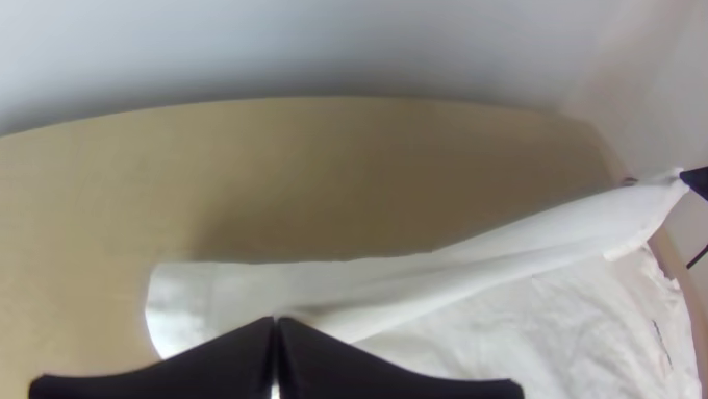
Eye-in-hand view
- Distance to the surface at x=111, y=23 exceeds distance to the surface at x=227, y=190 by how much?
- Depth difference is 9.7 cm.
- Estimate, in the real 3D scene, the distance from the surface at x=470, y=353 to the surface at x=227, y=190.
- ~19.7 cm
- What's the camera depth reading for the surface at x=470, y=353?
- I'd say 21.1 cm.
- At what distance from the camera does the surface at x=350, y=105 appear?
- About 35.6 cm from the camera.
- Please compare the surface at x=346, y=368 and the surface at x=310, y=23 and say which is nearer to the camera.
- the surface at x=346, y=368
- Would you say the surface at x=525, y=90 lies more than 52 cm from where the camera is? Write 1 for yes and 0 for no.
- 1
